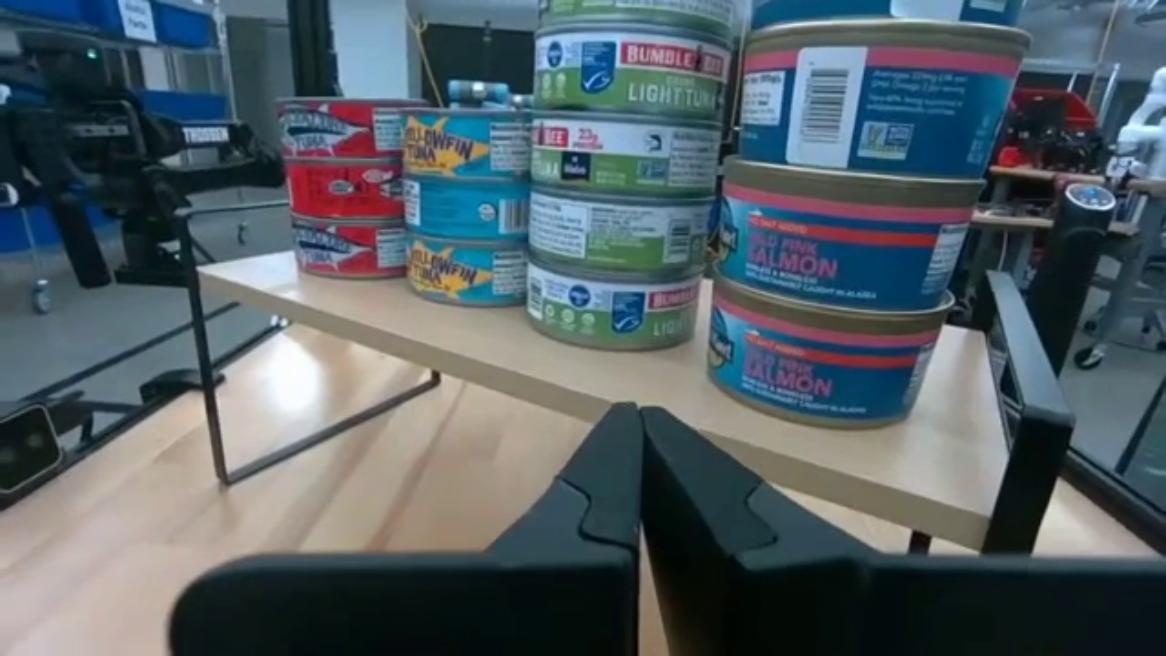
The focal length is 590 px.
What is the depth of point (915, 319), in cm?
18.8
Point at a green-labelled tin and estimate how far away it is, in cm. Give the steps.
Location: (616, 66)
Edge pixels: (536, 62), (725, 75)
Span in the image = sqrt((725 - 536)^2 + (75 - 62)^2) = 189 px
True span ≈ 7.6 cm
Distance from the camera = focal length * true span / span in the image = 590 * 7.6 / 189 = 23.7 cm
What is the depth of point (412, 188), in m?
0.294
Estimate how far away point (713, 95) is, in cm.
23.5
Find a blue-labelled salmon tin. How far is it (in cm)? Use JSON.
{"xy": [877, 93], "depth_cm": 16.5}
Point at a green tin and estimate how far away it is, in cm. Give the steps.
Location: (596, 310)
Edge pixels: (526, 300), (697, 313)
Span in the image = sqrt((697 - 526)^2 + (313 - 300)^2) = 171 px
True span ≈ 7.8 cm
Distance from the camera = focal length * true span / span in the image = 590 * 7.8 / 171 = 26.9 cm
